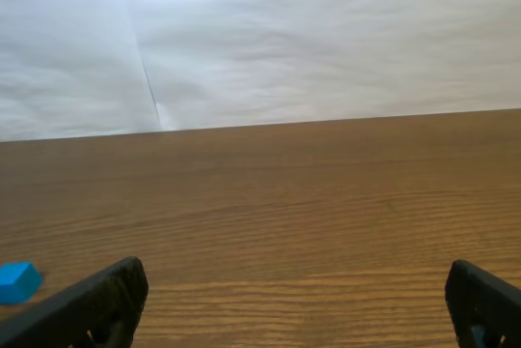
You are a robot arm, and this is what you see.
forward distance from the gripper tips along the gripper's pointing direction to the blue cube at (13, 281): 0.13 m
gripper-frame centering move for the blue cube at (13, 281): Left: 0.26 m, then down: 0.15 m
